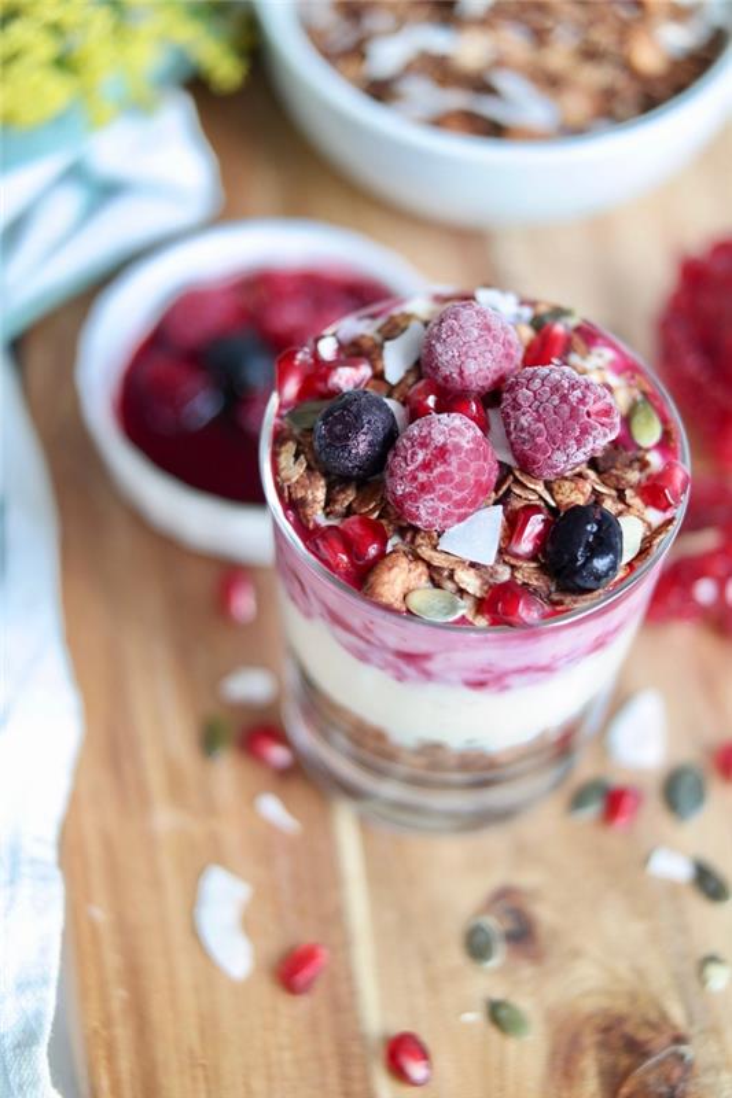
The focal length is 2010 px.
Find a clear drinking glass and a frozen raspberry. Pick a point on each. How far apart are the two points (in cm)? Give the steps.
Clear drinking glass: pixel (438, 680), depth ≈ 37.7 cm
Frozen raspberry: pixel (440, 471), depth ≈ 35.6 cm
Offset across the image ≈ 3.8 cm
Depth offset = 37.7 - 35.6 = 2.1 cm
Straight-line distance = √(offset across the image² + depth offset²) = √(3.8² + 2.1²) = 4.3 cm
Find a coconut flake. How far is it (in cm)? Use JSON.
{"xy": [224, 920], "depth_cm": 43.0}
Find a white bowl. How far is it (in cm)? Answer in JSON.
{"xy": [144, 310], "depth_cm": 50.4}
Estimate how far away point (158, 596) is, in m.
0.479
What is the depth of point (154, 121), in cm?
52.0
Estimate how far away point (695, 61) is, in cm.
52.5
